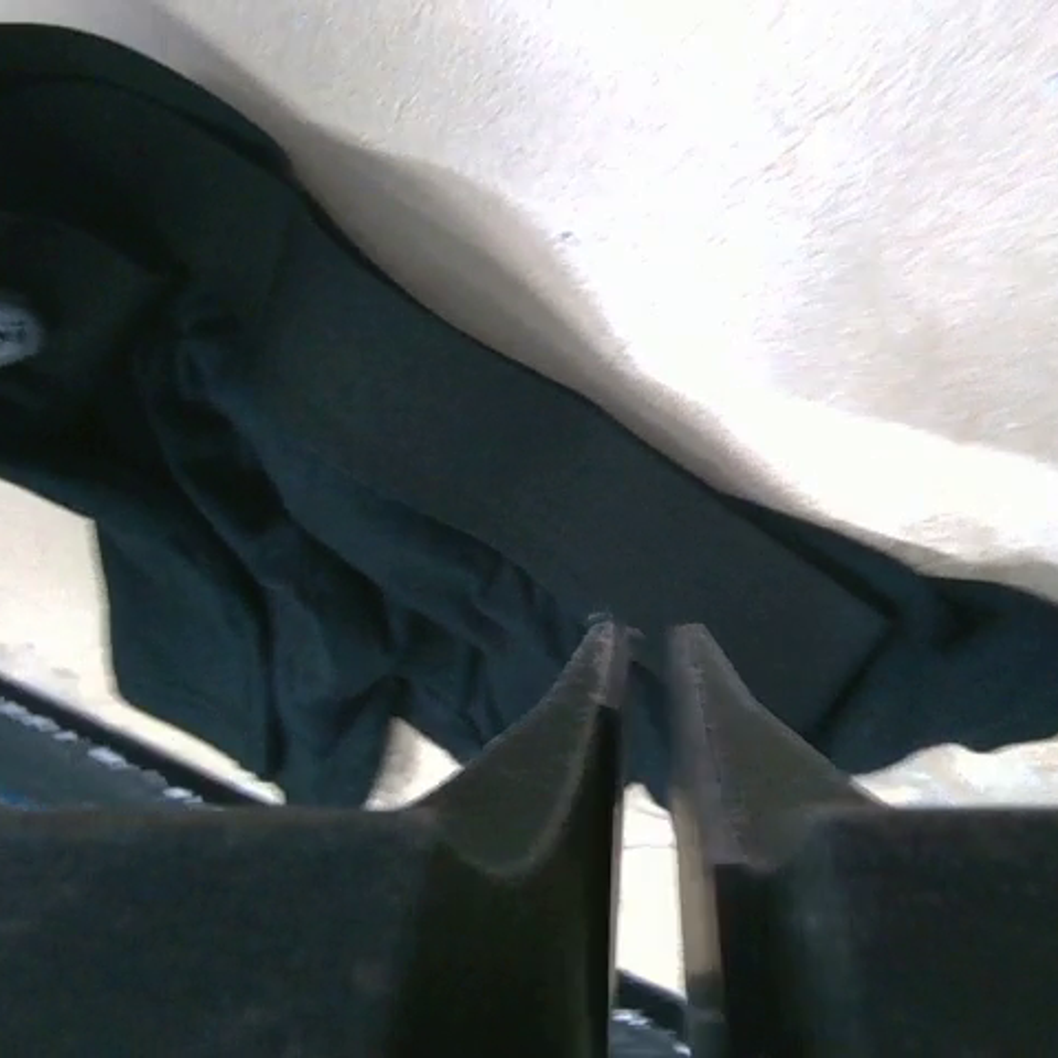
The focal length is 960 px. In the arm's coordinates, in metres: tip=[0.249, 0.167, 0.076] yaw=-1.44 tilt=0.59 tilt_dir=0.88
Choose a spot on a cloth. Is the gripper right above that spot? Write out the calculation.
Cloth: at (378, 512)
Spot straight below the gripper: (778, 490)
Error right in the image ≈ -0.082 m
Error up in the image ≈ -0.008 m
Image right, in the arm's axes = (cos(yaw), sin(yaw)) = (cos(-1.44), sin(-1.44)) = (0.130, -0.991)
Image up, in the arm's axes = (-sin(yaw), cos(yaw)) = (0.991, 0.130)
Move = error right × image right + error up × image up = -0.082 × (0.130, -0.991) + (-0.008) × (0.991, 0.130) = (-0.019, 0.080) m
New position = tip + move = (0.249, 0.167) + (-0.019, 0.080) = (0.230, 0.247) m
Length of the move = √((-0.019)² + 0.080²) = 0.082 m
Lined up (within 0.02 m)? 0.082 ≥ 0.02, so no
